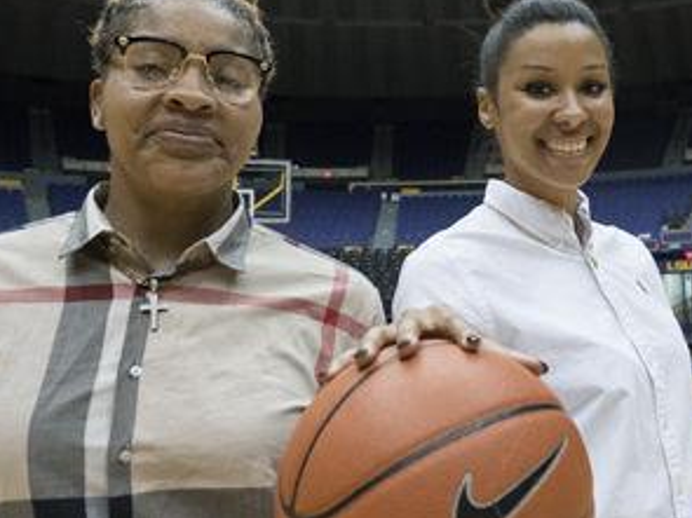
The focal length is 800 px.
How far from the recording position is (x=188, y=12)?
46.1 inches

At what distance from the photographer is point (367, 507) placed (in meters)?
1.00

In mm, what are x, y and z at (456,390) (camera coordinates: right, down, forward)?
(143, 166, 1017)

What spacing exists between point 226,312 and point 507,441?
41 cm

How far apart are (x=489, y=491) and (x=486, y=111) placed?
698 mm

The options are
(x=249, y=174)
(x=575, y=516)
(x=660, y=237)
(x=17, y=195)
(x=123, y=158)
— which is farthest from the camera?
(x=17, y=195)

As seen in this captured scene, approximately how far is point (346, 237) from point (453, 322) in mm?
21260

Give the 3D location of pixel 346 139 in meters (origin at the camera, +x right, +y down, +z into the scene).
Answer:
(0.10, -3.67, 24.80)

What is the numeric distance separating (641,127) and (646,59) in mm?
3144

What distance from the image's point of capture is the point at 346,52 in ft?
69.6

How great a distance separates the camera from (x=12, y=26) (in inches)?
781

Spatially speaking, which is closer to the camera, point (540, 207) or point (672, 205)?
point (540, 207)

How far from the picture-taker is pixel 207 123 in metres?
1.15

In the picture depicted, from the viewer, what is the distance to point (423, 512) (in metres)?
0.98

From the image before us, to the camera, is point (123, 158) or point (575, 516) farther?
point (123, 158)

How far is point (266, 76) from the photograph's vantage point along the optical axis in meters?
1.29

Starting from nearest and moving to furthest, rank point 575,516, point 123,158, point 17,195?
point 575,516, point 123,158, point 17,195

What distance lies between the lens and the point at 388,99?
22.8 meters

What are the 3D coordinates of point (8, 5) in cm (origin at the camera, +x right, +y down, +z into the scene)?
(-731, -567, 1943)

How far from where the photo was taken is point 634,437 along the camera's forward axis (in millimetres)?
1122

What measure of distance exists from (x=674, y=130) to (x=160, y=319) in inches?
915

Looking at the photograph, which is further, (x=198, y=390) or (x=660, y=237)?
(x=660, y=237)

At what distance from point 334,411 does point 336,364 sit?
6cm
